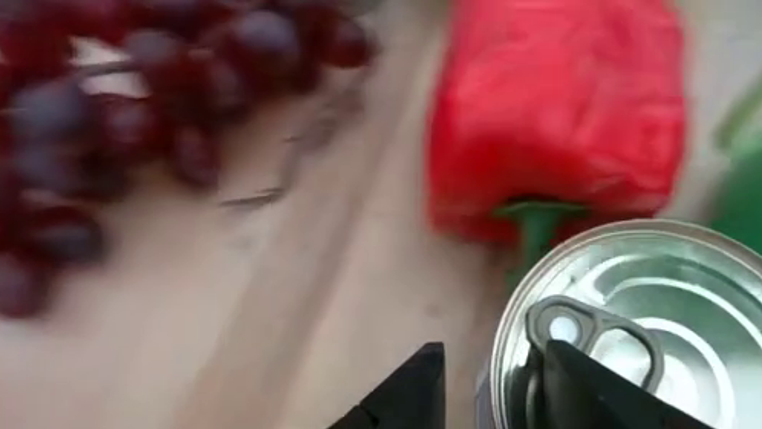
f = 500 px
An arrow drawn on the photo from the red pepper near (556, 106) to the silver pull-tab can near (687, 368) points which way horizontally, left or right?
right
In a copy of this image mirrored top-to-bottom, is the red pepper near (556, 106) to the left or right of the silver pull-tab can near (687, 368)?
left
